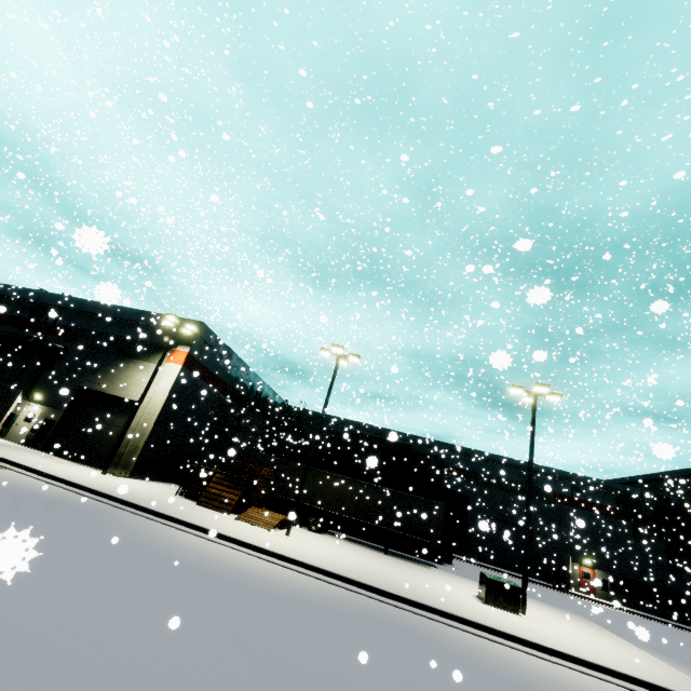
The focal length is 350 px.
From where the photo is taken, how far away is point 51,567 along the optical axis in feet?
22.2

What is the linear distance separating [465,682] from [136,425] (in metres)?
22.2

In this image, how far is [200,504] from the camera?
18.2 meters

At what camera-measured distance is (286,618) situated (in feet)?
25.0

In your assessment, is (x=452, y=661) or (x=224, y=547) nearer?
(x=452, y=661)

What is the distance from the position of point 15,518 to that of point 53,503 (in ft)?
9.45

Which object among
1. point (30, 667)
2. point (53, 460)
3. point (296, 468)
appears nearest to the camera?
point (30, 667)

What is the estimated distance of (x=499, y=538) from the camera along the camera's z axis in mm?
35844

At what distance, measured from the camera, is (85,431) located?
906 inches

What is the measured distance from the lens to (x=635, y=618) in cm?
2788

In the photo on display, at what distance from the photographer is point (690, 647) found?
68.2ft

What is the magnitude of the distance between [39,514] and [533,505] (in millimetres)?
40835

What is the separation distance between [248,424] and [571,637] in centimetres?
2915

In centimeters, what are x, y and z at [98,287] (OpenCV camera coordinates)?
(-149, -35, 209)

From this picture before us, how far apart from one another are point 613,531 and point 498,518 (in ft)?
35.8

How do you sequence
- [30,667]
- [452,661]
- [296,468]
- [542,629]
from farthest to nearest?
1. [296,468]
2. [542,629]
3. [452,661]
4. [30,667]

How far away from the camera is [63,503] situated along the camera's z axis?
11.8 m

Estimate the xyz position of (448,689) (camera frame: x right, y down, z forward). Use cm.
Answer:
(194, 649, 652)

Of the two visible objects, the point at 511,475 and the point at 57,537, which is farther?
the point at 511,475

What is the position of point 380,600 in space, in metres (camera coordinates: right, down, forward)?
(1.13, 8.21, 11.11)

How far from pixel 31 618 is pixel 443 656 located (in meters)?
8.14

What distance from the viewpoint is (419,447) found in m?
40.4
